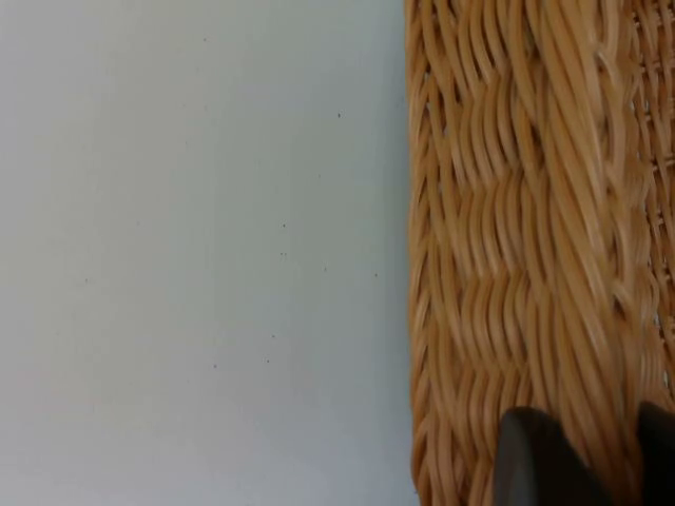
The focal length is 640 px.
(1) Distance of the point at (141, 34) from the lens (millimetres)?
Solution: 243 mm from the camera.
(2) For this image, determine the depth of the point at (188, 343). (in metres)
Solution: 0.227 m.
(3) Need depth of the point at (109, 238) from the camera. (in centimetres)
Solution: Somewhere near 22.1 cm.
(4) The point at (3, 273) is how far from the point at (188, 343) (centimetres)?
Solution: roughly 6.2 cm
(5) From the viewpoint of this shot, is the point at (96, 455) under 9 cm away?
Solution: nope
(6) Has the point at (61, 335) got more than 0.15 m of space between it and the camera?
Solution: yep
